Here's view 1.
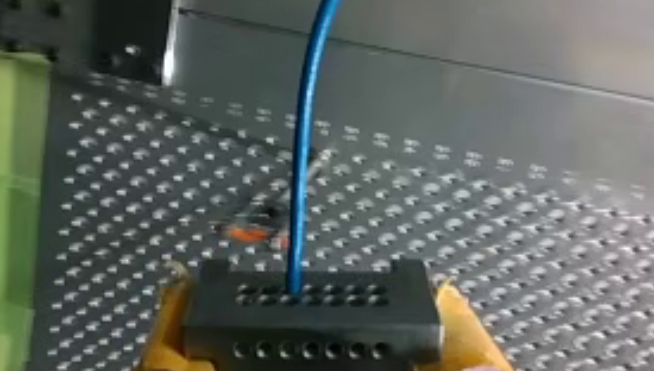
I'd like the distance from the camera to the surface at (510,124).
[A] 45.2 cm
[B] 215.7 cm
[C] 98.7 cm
[A] 45.2 cm
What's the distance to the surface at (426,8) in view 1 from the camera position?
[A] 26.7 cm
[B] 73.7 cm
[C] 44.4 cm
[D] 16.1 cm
[C] 44.4 cm
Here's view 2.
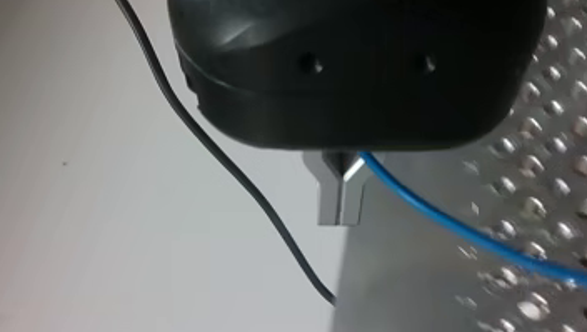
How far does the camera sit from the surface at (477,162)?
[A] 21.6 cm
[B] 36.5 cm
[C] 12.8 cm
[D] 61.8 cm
[A] 21.6 cm
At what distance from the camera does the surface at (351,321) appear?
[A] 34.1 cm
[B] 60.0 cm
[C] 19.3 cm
[C] 19.3 cm
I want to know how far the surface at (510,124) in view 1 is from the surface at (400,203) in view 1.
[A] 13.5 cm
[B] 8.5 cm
[B] 8.5 cm
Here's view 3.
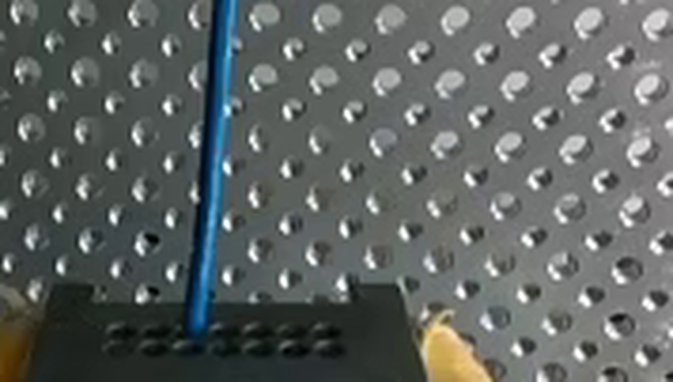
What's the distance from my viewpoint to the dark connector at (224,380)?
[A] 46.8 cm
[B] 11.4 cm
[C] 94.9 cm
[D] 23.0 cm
[B] 11.4 cm
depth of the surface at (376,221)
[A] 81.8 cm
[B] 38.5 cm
[B] 38.5 cm
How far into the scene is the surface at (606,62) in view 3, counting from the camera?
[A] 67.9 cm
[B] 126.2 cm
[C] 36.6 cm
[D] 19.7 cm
[C] 36.6 cm
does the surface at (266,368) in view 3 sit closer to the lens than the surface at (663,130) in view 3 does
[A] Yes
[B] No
[A] Yes
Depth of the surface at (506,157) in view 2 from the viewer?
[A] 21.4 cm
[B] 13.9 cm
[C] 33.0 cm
[A] 21.4 cm
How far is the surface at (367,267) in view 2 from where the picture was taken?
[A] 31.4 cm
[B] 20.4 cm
[B] 20.4 cm
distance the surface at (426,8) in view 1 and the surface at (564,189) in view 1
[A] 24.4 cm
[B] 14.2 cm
[B] 14.2 cm
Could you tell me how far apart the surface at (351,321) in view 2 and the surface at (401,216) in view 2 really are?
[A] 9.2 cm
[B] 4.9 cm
[B] 4.9 cm
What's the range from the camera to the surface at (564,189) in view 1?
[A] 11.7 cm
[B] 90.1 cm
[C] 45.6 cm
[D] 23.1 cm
[C] 45.6 cm
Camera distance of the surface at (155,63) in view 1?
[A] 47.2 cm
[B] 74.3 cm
[A] 47.2 cm
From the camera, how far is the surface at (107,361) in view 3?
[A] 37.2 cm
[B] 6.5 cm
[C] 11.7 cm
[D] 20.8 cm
[C] 11.7 cm
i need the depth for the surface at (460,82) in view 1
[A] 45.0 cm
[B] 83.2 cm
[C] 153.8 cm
[A] 45.0 cm
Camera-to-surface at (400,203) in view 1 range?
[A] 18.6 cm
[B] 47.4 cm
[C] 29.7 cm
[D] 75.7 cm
[B] 47.4 cm
